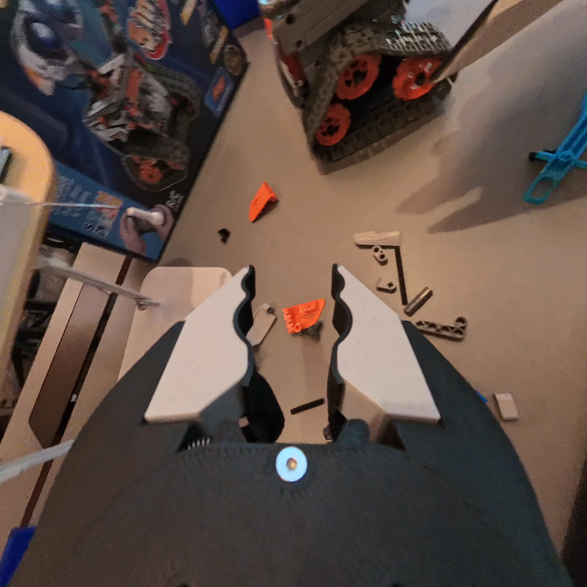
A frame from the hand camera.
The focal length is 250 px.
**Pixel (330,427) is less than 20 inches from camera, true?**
Yes.

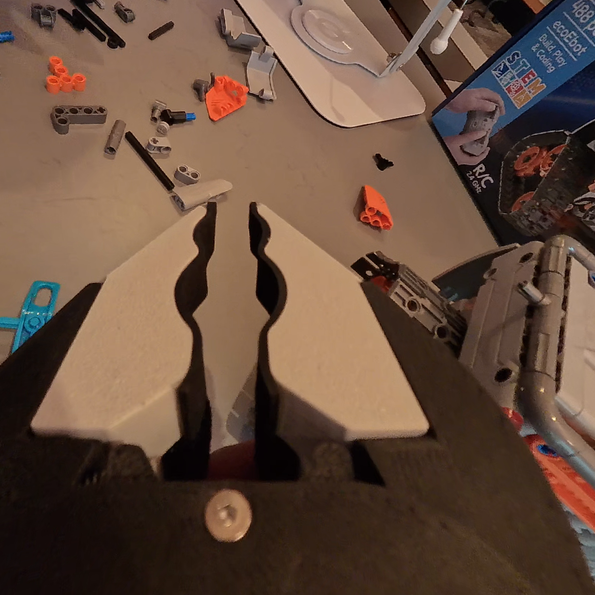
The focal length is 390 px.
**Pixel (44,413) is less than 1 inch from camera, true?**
No.

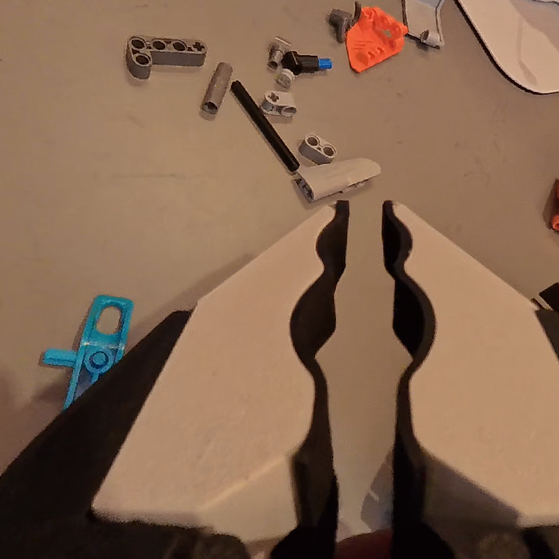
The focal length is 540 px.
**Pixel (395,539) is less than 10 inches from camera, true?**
Yes.

